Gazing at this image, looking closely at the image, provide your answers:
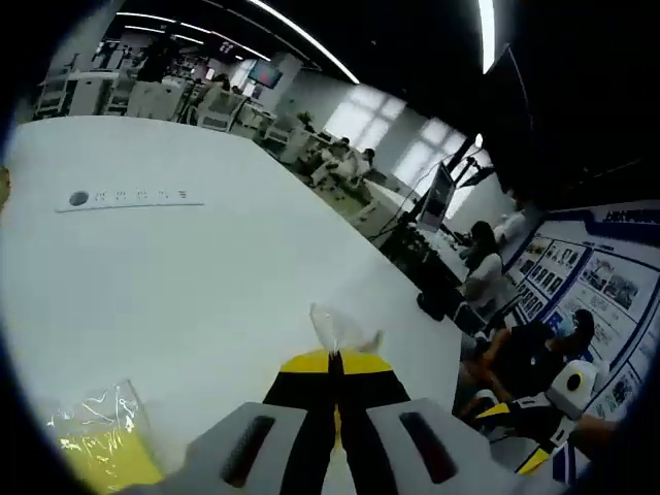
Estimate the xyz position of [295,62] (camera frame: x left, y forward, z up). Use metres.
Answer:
(1.166, 4.740, 5.563)

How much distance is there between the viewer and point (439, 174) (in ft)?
2.14

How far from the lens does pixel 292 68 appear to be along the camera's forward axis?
15.942ft

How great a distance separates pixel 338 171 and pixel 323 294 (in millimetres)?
3569

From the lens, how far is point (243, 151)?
0.72 metres

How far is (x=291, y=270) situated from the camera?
0.35 meters

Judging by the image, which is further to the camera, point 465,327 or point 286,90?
point 286,90

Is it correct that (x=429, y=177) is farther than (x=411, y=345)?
Yes

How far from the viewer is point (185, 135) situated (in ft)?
1.78

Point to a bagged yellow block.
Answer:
[98,456]

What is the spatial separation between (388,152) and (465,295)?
4063 millimetres

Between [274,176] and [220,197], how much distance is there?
30.4 cm

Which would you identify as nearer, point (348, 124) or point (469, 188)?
point (469, 188)

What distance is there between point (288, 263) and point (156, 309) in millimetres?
227

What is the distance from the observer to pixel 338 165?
142.45 inches

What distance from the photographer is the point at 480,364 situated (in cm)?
76.2

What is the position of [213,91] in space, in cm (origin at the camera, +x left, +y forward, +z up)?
(139.9, 176.6, 181.7)

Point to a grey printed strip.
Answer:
[129,196]

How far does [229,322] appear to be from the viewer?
8.40 inches
